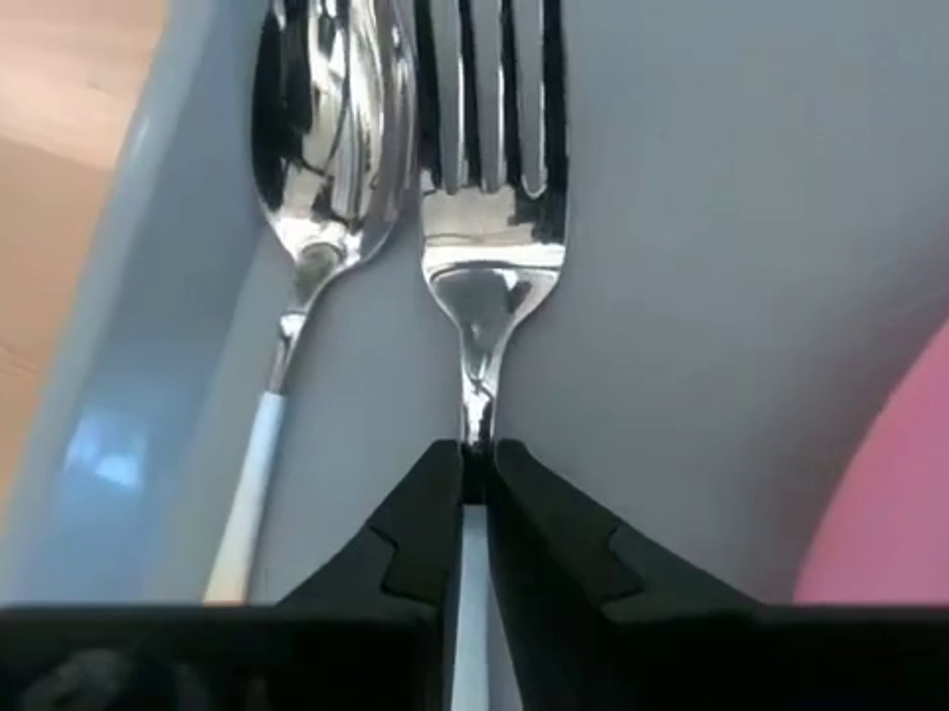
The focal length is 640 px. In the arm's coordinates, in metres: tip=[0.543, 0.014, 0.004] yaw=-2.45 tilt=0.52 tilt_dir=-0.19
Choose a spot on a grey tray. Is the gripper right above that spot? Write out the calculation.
Grey tray: at (815, 135)
Spot straight below the gripper: (493, 460)
Offset right in the picture ≈ 0.053 m
Offset up in the picture ≈ 0.053 m
Picture right, in the arm's axes = (cos(yaw), sin(yaw)) = (cos(-2.45), sin(-2.45)) = (-0.770, -0.638)
Picture up, in the arm's axes = (-sin(yaw), cos(yaw)) = (0.638, -0.770)
Move = offset right × picture right + offset up × picture up = 0.053 × (-0.770, -0.638) + 0.053 × (0.638, -0.770) = (-0.007, -0.075) m
Goal = tip + move = (0.543, 0.014) + (-0.007, -0.075) = (0.536, -0.061) m
Length of the move = √((-0.007)² + (-0.075)²) = 0.075 m
Lined up (within 0.02 m)? 0.075 ≥ 0.02, so no
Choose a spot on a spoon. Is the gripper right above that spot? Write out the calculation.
Spoon: at (333, 95)
Spot straight below the gripper: (493, 460)
Offset right in the picture ≈ -0.026 m
Offset up in the picture ≈ 0.066 m
Picture right, in the arm's axes = (cos(yaw), sin(yaw)) = (cos(-2.45), sin(-2.45)) = (-0.770, -0.638)
Picture up, in the arm's axes = (-sin(yaw), cos(yaw)) = (0.638, -0.770)
Move = offset right × picture right + offset up × picture up = -0.026 × (-0.770, -0.638) + 0.066 × (0.638, -0.770) = (0.062, -0.034) m
Goal = tip + move = (0.543, 0.014) + (0.062, -0.034) = (0.605, -0.020) m
Length of the move = √(0.062² + (-0.034)²) = 0.071 m
Lined up (within 0.02 m)? 0.071 ≥ 0.02, so no
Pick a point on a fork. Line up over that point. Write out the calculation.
Fork: at (491, 85)
Spot straight below the gripper: (493, 460)
Offset right in the picture ≈ 0.002 m
Offset up in the picture ≈ 0.066 m
Picture right, in the arm's axes = (cos(yaw), sin(yaw)) = (cos(-2.45), sin(-2.45)) = (-0.770, -0.638)
Picture up, in the arm's axes = (-sin(yaw), cos(yaw)) = (0.638, -0.770)
Move = offset right × picture right + offset up × picture up = 0.002 × (-0.770, -0.638) + 0.066 × (0.638, -0.770) = (0.041, -0.052) m
Goal = tip + move = (0.543, 0.014) + (0.041, -0.052) = (0.584, -0.038) m
Length of the move = √(0.041² + (-0.052)²) = 0.066 m
Lined up to begin with (within 0.02 m)? 0.066 ≥ 0.02, so no
